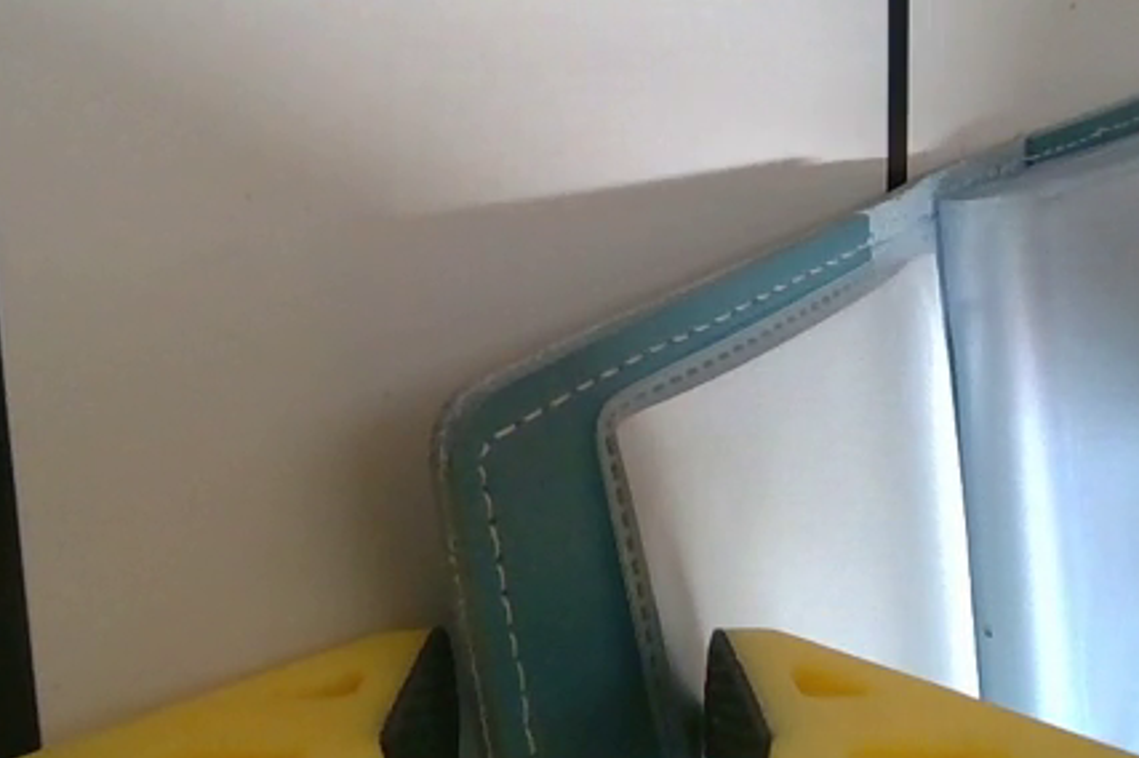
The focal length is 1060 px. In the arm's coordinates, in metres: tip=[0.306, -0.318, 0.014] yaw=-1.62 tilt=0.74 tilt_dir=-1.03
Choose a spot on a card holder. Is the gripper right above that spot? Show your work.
Card holder: at (1100, 449)
Where the gripper would land: (576, 676)
Offset right in the image ≈ 0.079 m
Offset up in the image ≈ 0.011 m
Image right, in the arm's axes = (cos(yaw), sin(yaw)) = (cos(-1.62), sin(-1.62)) = (-0.049, -0.999)
Image up, in the arm's axes = (-sin(yaw), cos(yaw)) = (0.999, -0.049)
Move = offset right × image right + offset up × image up = 0.079 × (-0.049, -0.999) + 0.011 × (0.999, -0.049) = (0.007, -0.079) m
Goal = tip + move = (0.306, -0.318) + (0.007, -0.079) = (0.313, -0.397) m
Distance to move = √(0.007² + (-0.079)²) = 0.079 m
Lined up (within 0.02 m)? 0.079 ≥ 0.02, so no
